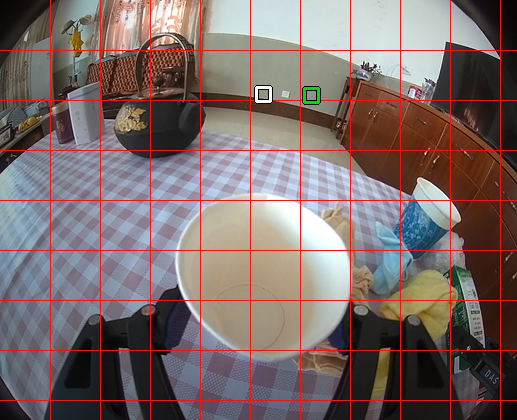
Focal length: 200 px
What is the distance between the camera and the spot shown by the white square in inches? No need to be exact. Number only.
80

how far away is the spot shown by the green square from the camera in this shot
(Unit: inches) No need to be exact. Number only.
78

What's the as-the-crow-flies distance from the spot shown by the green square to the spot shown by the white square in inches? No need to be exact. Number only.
23

